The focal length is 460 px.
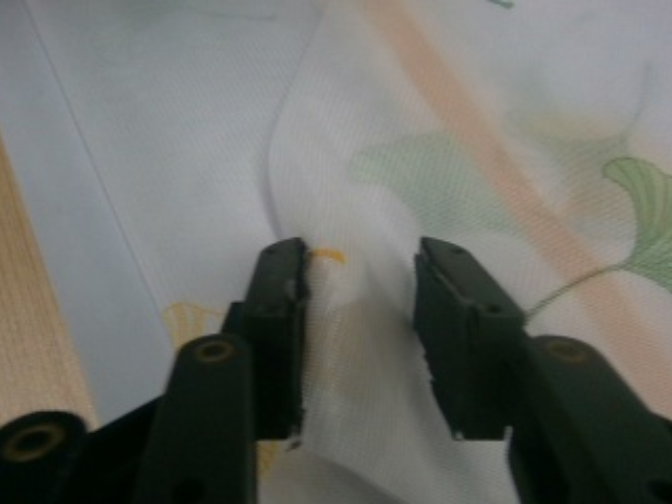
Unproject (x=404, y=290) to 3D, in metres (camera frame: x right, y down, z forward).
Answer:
(0.015, 0.009, 0.104)

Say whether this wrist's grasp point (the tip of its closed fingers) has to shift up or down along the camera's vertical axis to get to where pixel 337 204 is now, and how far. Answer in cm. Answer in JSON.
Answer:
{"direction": "up", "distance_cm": 2.1}

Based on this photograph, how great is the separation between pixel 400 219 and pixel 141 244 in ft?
0.22

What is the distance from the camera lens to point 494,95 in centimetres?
13.1

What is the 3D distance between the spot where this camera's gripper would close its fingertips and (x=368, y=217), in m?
0.02

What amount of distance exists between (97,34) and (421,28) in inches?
3.80

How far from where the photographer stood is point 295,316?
7.5 cm

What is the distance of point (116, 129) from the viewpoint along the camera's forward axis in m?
0.12

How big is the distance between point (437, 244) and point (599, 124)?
7.3 cm

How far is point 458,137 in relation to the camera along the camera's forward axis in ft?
0.42

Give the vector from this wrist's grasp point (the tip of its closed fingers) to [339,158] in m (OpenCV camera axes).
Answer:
(-0.005, -0.034, 0.011)

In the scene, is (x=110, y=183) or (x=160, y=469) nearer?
(x=160, y=469)

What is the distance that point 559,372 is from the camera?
2.51 inches

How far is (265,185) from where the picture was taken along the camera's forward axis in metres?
0.12

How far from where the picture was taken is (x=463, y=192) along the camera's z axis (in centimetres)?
12.2

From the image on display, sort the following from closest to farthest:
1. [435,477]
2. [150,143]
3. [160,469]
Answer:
[160,469] < [435,477] < [150,143]

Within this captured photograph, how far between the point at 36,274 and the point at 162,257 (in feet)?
0.14

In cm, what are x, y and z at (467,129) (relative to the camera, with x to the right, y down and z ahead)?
(3.6, -3.4, 12.8)

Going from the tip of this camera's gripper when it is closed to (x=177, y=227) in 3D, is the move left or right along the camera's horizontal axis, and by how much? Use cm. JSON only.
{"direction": "left", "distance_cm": 4.6}

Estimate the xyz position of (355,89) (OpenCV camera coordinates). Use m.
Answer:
(0.006, -0.046, 0.130)

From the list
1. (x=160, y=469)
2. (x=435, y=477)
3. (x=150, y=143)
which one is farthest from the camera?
(x=150, y=143)

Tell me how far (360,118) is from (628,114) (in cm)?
7.7

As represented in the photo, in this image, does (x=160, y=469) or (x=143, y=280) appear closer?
(x=160, y=469)

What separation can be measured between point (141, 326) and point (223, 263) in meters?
0.03

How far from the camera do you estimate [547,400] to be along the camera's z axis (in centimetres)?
6.1

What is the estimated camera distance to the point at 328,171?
12.2cm
